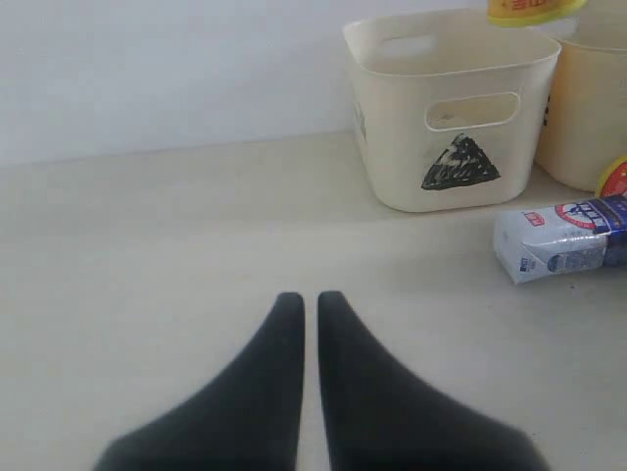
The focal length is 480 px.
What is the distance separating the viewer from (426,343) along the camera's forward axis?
1.136 feet

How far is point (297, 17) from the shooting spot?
1.992 feet

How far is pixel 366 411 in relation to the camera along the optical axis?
62mm

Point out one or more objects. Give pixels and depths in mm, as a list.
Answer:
- beige table (148,255): 478 mm

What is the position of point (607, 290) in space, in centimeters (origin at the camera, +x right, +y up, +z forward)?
(22.5, -5.9, 37.1)

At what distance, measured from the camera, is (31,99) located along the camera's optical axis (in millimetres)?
662

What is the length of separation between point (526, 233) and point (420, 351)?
0.118m

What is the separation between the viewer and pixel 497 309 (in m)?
0.367

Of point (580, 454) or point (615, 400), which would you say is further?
point (615, 400)

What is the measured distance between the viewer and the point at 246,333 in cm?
37.4

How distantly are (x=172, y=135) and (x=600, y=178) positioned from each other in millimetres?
534

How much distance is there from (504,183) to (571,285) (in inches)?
4.77

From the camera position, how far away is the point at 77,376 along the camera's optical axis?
35.7cm

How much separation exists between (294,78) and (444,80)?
0.299 meters

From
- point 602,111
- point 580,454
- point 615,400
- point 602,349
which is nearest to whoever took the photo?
point 580,454

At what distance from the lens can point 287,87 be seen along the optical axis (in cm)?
65.9

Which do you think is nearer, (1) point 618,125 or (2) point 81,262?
(1) point 618,125

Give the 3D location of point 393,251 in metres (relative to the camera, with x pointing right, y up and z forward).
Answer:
(0.074, -0.035, 0.440)
